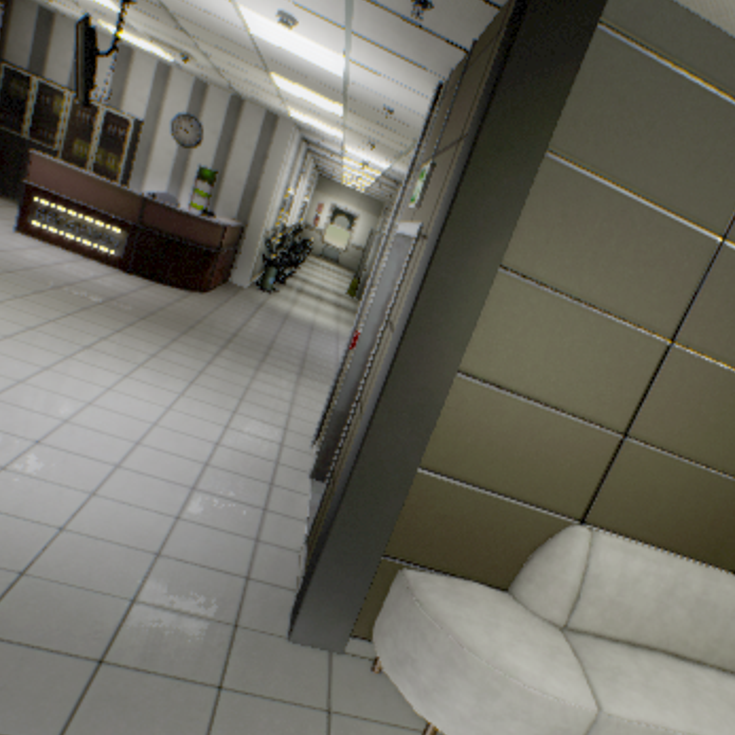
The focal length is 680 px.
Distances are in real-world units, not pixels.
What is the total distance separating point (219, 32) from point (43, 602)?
6.95 meters

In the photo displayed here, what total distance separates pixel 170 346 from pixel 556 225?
19.9 feet

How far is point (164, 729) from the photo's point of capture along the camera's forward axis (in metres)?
2.57

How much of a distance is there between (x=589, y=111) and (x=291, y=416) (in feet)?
16.2

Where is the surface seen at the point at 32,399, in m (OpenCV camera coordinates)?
(-2.43, 0.30, 5.40)

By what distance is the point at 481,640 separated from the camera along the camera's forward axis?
2.81 meters

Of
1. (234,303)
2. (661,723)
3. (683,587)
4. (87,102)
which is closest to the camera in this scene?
(661,723)

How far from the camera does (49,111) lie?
14.0 metres

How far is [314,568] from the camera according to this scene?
332 centimetres

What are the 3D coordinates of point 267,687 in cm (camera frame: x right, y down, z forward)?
(-46, 148, 300)

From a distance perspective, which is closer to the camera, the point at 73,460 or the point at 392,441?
the point at 392,441

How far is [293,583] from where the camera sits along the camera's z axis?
398 cm

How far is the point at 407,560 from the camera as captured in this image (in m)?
3.35

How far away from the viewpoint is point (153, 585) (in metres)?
3.52

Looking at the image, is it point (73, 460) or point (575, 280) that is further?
point (73, 460)

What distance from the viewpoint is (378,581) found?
3371 millimetres

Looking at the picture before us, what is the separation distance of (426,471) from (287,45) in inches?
215

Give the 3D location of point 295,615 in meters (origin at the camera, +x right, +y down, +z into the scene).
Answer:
(-0.37, 1.30, 3.43)

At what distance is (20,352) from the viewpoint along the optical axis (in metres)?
6.31

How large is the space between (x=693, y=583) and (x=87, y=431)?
4215 millimetres

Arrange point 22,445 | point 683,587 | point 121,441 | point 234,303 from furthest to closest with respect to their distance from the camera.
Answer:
point 234,303
point 121,441
point 22,445
point 683,587

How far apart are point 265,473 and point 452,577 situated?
2.49 metres

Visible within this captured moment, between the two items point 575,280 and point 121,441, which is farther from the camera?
point 121,441
